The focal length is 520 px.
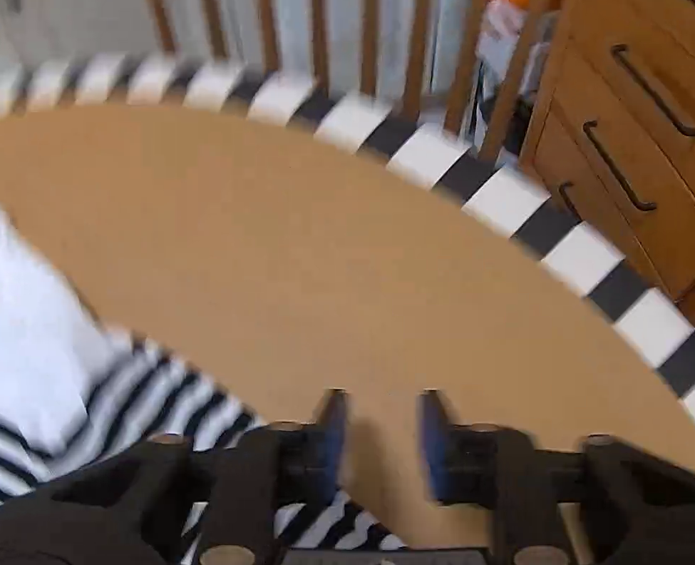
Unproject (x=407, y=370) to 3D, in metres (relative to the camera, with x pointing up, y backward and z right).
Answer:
(-0.033, -0.198, 0.022)

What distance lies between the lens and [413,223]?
226mm

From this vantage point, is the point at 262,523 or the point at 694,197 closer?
the point at 262,523

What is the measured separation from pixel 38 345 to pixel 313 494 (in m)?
0.16

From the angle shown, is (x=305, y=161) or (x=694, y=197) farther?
(x=694, y=197)

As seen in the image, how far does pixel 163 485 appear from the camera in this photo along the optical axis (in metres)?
0.07

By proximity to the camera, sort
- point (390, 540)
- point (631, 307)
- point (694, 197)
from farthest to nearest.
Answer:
point (694, 197), point (631, 307), point (390, 540)

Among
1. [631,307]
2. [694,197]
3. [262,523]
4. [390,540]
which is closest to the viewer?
[262,523]

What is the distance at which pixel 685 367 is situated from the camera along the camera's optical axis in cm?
19.1

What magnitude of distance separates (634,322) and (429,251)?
0.307 ft

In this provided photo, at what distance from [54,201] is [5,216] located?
2.9 centimetres

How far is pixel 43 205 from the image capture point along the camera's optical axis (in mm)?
233

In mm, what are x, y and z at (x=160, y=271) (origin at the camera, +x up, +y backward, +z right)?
(5, -217, -80)

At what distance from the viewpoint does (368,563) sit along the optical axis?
0.06 meters

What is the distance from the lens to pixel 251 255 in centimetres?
22.0

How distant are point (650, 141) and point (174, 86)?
0.59m

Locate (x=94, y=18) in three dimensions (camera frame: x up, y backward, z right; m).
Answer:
(0.508, -0.863, -0.500)

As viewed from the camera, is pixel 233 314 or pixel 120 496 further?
pixel 233 314

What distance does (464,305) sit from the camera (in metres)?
0.21

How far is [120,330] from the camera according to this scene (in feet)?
0.66

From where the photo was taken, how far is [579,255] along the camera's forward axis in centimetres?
21.8

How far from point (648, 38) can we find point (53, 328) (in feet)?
2.26

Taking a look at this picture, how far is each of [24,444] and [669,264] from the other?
28.19 inches
